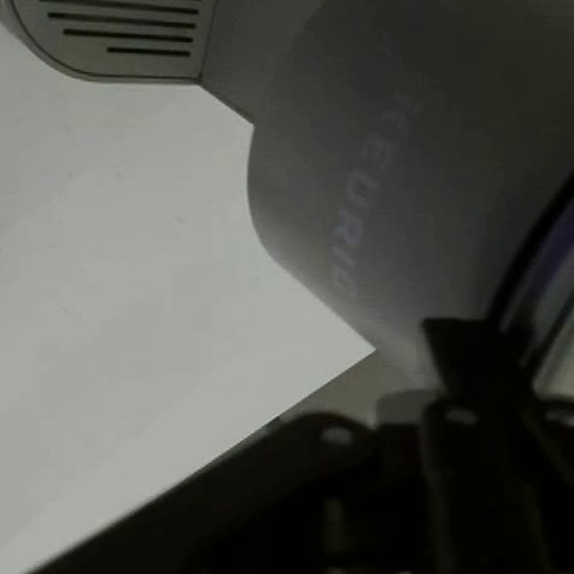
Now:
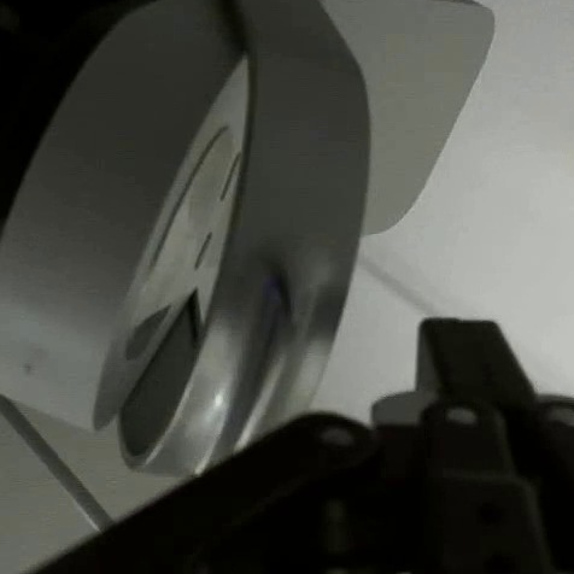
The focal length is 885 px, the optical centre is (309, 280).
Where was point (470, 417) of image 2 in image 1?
on the gripper
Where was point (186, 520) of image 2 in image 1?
on the gripper
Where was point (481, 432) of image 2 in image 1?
on the gripper
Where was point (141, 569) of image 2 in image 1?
on the gripper
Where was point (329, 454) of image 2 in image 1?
on the gripper
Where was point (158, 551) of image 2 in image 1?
on the gripper
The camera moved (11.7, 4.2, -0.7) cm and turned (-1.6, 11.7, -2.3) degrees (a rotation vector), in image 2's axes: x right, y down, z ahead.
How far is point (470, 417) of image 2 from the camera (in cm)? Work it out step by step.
In image 1: it moves with the camera, so can't triangulate
Depth ≈ 12.7 cm
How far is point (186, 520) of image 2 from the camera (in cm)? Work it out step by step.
In image 1: it moves with the camera, so can't triangulate
Depth ≈ 10.2 cm
